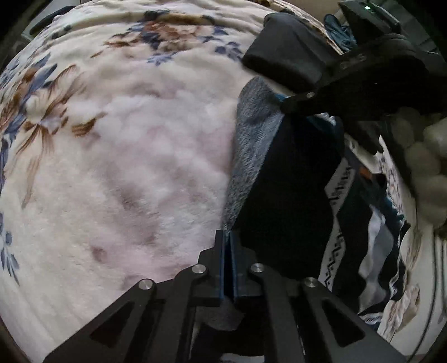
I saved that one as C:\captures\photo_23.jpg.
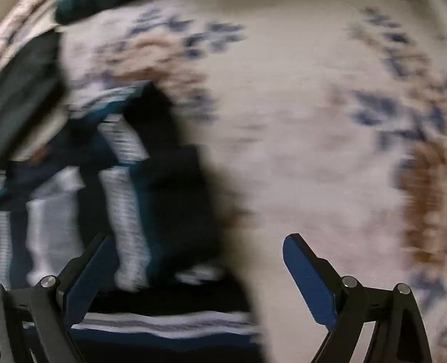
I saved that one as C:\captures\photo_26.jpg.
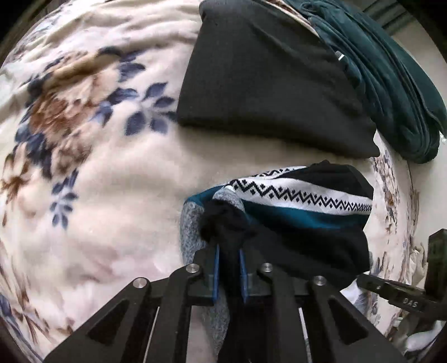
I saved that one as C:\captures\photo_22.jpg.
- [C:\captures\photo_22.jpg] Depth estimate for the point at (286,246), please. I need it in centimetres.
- 11.3 cm.
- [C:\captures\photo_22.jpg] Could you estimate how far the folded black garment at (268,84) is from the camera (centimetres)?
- Depth: 12.1 cm.
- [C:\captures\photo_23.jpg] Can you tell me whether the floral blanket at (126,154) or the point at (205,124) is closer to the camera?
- The floral blanket at (126,154) is in front.
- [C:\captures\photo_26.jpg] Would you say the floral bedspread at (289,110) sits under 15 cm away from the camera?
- nope
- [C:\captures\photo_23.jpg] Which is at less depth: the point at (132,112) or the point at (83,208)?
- The point at (83,208), I think.
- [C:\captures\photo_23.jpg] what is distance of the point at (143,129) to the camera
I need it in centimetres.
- Roughly 11.5 cm.
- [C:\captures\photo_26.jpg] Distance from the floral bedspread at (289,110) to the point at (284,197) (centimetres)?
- About 8.2 cm.
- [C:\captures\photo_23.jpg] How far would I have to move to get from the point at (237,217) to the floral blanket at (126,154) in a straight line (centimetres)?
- Best guess: 9.1 cm.
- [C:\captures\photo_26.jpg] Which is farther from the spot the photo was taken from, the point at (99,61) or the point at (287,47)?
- The point at (99,61) is deeper.
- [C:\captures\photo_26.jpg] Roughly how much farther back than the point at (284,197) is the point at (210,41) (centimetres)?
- Close to 3.2 cm.
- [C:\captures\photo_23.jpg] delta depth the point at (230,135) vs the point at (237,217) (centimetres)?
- The point at (230,135) is 2.3 cm farther back.
